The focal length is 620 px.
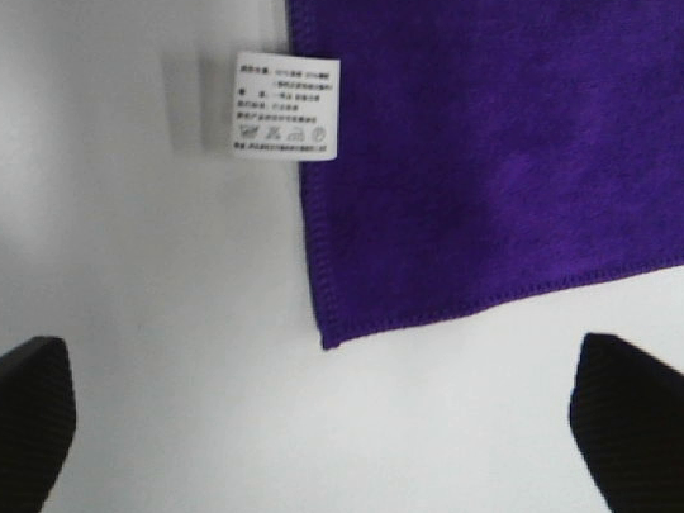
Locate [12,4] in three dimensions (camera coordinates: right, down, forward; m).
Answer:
(-0.073, -0.056, 0.134)

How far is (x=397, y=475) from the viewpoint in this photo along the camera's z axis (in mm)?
204

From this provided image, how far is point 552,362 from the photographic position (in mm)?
217

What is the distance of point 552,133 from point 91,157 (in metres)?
0.134

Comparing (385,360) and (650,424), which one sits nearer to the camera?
(650,424)

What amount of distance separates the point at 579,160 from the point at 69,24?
152 mm

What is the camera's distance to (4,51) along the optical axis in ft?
0.445

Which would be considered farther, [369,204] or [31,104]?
[369,204]

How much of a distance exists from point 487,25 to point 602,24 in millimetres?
40

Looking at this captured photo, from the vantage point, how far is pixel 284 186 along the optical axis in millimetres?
167

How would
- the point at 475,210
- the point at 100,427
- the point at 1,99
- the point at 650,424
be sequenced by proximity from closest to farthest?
the point at 650,424 → the point at 1,99 → the point at 100,427 → the point at 475,210

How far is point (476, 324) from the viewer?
0.202 m

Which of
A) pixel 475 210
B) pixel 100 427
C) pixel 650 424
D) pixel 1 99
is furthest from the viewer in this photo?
pixel 475 210

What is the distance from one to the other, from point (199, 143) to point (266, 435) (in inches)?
3.37

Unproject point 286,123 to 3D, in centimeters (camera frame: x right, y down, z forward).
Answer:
(-1.4, -3.3, 15.2)

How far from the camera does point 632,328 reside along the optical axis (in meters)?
0.227

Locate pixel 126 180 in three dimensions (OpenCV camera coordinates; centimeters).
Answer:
(-5.3, -1.9, 15.2)

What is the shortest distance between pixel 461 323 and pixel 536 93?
74 mm

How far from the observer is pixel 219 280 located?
16.7 cm

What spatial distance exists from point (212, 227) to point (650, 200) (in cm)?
14.8

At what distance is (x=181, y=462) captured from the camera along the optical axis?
0.577 ft

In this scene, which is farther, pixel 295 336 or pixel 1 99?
pixel 295 336

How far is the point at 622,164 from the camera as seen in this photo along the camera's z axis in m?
0.206
